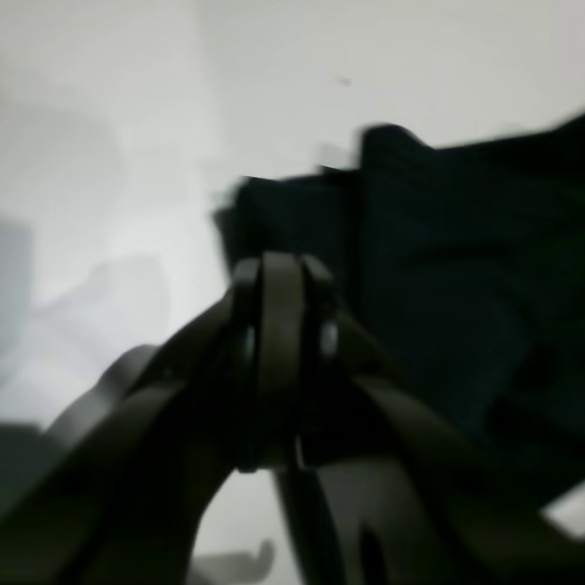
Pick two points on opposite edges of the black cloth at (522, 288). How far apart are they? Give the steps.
True size ≈ 20.4 cm
Opposite edges: (476, 144), (584, 476)
Apparent size = √((584 − 476)² + (476 − 144)²) = 349 px
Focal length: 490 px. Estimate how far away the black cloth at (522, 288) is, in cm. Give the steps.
Distance = focal length × true size ÷ apparent size = 490 × 20.4 ÷ 349 = 28.6 cm
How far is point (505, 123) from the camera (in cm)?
30.3
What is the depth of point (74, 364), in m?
0.21
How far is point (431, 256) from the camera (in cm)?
25.9
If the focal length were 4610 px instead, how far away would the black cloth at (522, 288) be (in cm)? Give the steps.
Distance = focal length × true size ÷ apparent size = 4610 × 20.4 ÷ 349 = 269.5 cm
